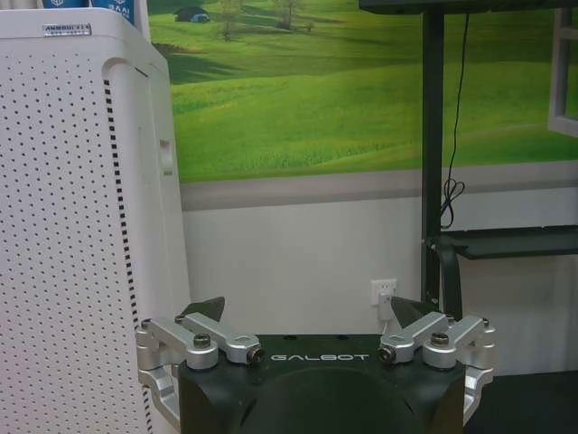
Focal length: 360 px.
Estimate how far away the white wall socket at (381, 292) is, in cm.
112.5
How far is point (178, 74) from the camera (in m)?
1.01
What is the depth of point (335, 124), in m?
1.06
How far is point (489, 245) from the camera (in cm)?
90.3
